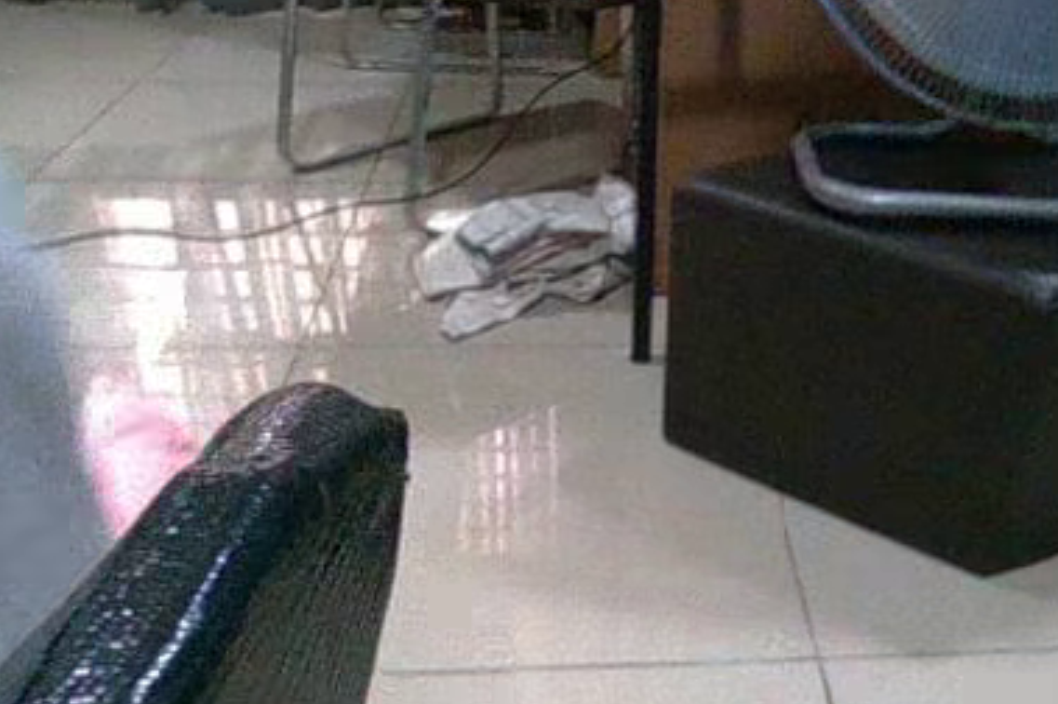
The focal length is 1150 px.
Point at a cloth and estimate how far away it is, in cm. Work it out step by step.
Location: (512, 255)
Edge pixels: (515, 200), (544, 300)
Size in pixels = √((544 − 515)² + (300 − 200)²) = 104 px
Actual size ≈ 14.1 cm
Depth = focal length × actual size ÷ size in pixels = 1150 × 14.1 ÷ 104 = 155.9 cm
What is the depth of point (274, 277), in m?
1.52
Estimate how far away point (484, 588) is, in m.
1.03
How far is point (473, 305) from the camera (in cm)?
146.1
